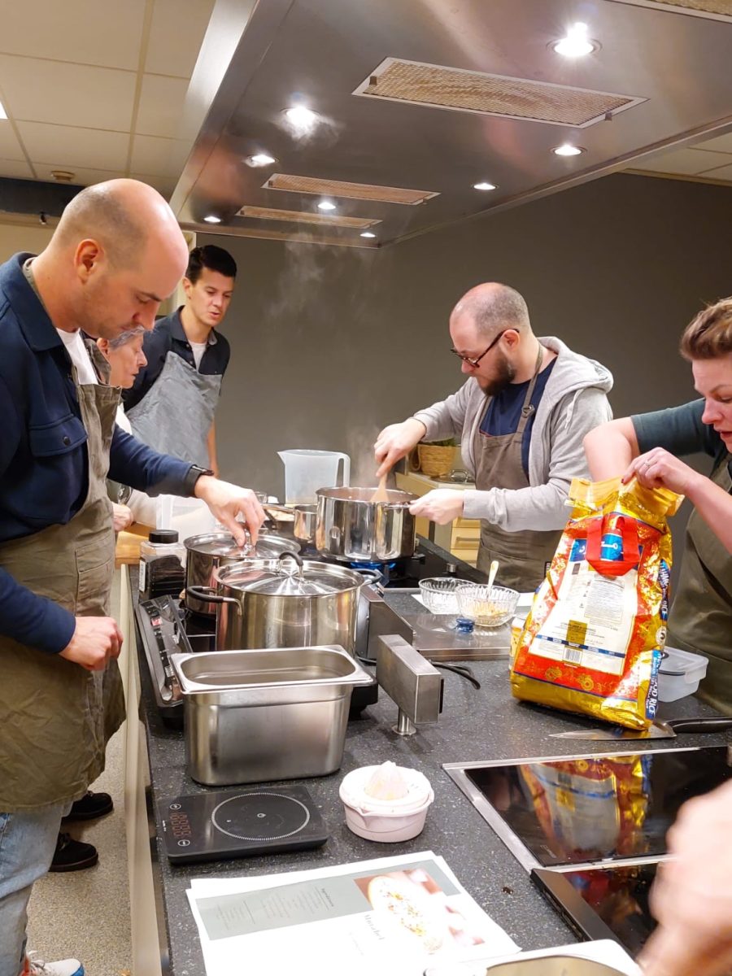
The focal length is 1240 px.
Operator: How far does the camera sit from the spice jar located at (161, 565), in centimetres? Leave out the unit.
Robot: 259.3
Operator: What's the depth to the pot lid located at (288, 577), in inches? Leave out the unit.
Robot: 83.3
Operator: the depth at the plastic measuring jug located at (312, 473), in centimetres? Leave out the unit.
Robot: 379.2
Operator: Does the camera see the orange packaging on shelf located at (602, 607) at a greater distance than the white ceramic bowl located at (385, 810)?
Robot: Yes.
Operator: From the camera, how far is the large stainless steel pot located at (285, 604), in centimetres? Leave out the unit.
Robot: 200.0
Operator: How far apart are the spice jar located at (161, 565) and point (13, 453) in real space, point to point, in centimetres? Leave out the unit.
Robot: 73.0
